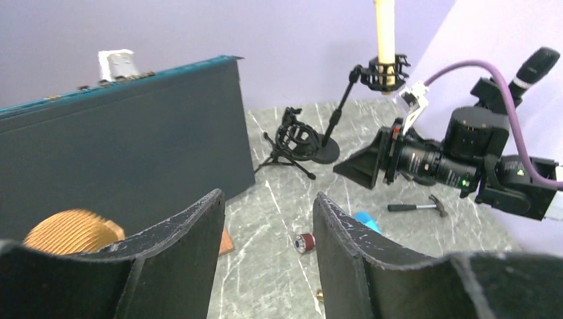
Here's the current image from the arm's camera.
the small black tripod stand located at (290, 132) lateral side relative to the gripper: right
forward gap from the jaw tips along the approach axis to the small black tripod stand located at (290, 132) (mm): 329
